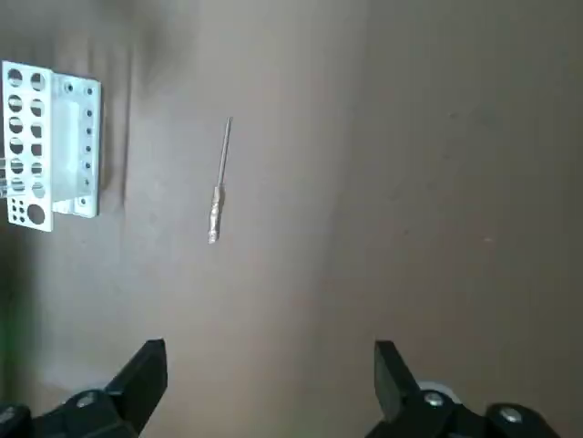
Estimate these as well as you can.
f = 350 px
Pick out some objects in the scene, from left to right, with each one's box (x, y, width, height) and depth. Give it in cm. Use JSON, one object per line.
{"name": "white perforated metal rack", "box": [0, 61, 101, 171], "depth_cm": 47.7}
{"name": "silver screwdriver", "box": [209, 117, 24, 128], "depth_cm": 54.9}

